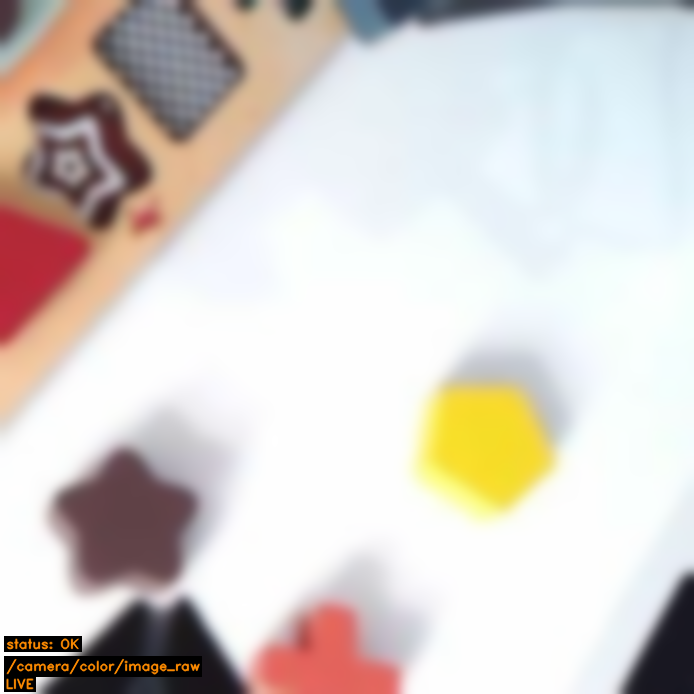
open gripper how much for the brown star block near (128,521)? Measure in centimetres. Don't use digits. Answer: Three centimetres.
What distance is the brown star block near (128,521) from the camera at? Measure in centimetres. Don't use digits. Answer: Thirty-three centimetres.
